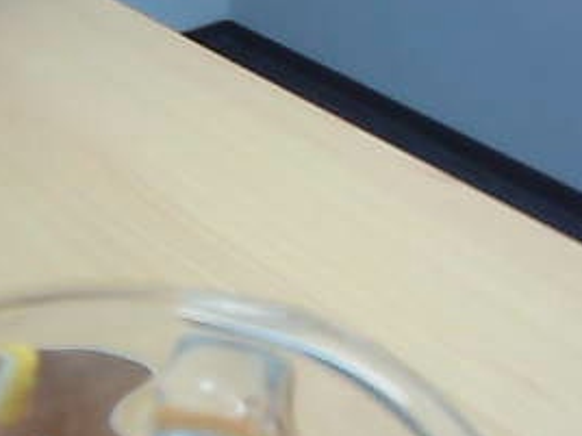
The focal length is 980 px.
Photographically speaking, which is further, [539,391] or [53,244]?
[53,244]

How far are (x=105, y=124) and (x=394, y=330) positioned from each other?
0.304 meters

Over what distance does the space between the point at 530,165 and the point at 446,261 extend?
157.6 centimetres

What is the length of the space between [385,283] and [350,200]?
0.091 meters

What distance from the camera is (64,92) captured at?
2.588ft

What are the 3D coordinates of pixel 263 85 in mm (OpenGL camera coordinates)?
(-22, 109, -814)

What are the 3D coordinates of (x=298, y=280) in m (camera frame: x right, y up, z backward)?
(0.005, -0.038, -0.594)

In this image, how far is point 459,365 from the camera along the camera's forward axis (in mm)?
541

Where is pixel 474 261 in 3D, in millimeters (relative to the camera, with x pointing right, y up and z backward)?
(114, -27, -622)

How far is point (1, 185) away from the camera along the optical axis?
2.184 ft

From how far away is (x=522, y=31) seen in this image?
202.4 cm

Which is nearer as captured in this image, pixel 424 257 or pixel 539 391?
pixel 539 391

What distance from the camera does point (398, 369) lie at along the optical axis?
20.94 inches

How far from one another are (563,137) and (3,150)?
1.538 metres

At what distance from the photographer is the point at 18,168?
68.6 cm

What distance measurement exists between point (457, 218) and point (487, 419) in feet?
0.618

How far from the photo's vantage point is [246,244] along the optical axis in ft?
2.047

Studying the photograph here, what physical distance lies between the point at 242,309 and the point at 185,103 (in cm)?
26.7

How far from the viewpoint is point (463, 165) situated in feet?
7.376

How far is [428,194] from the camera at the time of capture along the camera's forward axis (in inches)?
27.02
